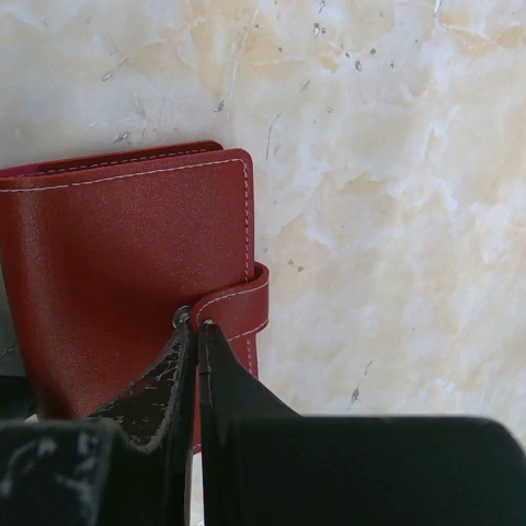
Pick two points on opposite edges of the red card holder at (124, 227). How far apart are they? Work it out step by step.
Real size ≈ 7.6 cm
Edges: (9, 300), (252, 246)
Apparent size = √((252 - 9)² + (300 - 246)²) = 249 px
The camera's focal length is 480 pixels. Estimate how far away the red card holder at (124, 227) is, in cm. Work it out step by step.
Depth = focal length · real size / apparent size = 480 · 7.6 / 249 = 14.7 cm
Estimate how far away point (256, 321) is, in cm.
16.3
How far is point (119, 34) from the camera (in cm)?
13.4
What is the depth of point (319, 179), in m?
0.175
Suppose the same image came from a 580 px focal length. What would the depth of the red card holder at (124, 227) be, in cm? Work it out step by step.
Depth = focal length · real size / apparent size = 580 · 7.6 / 249 = 17.7 cm
